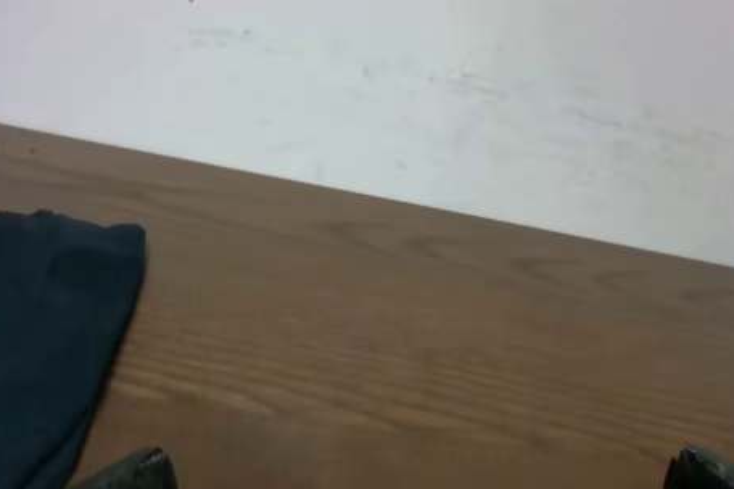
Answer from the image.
tool tip to the navy garment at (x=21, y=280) = 36.1cm
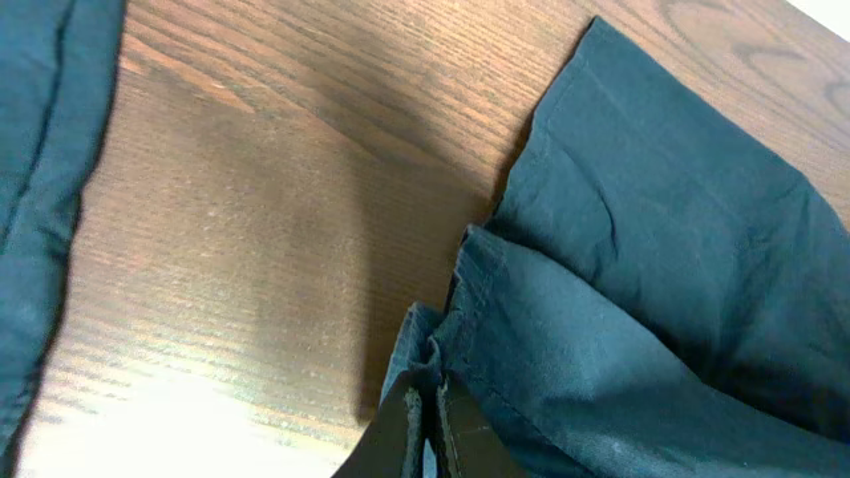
tool tip to the navy garment at (x=60, y=33) = 26.4cm
